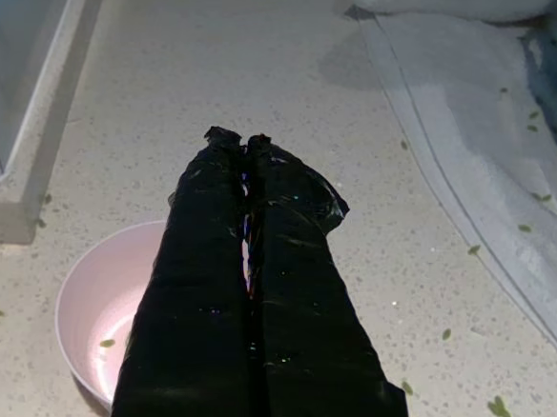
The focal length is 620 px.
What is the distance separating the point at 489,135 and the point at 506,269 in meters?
0.133

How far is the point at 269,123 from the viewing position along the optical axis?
498 millimetres

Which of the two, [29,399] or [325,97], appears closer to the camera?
[29,399]

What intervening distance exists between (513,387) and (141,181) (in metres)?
0.263

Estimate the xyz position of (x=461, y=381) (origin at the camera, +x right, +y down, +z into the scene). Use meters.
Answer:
(0.098, 0.096, 0.362)

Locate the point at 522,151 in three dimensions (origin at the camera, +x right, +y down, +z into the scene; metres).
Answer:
(0.179, -0.042, 0.502)

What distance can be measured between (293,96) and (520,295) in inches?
9.18

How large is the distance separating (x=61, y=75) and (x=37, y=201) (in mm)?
115

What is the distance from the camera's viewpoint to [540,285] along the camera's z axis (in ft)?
1.357

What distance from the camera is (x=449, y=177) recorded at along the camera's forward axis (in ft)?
1.562

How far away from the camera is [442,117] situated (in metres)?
0.523

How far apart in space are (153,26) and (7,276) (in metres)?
0.313

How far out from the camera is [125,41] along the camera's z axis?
0.560 metres

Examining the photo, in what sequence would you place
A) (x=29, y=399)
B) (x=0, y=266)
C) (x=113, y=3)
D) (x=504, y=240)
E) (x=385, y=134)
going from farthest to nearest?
1. (x=113, y=3)
2. (x=385, y=134)
3. (x=504, y=240)
4. (x=0, y=266)
5. (x=29, y=399)

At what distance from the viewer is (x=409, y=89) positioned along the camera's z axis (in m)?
0.548

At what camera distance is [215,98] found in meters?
0.515

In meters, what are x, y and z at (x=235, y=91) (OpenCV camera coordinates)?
(-0.038, -0.098, 0.524)

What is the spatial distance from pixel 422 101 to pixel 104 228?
0.287 metres

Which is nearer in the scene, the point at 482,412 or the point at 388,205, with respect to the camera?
the point at 482,412

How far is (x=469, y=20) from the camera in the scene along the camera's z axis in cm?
62.6

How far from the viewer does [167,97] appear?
508mm

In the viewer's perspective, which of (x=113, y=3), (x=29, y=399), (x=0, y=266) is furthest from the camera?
(x=113, y=3)

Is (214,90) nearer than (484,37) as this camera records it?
Yes
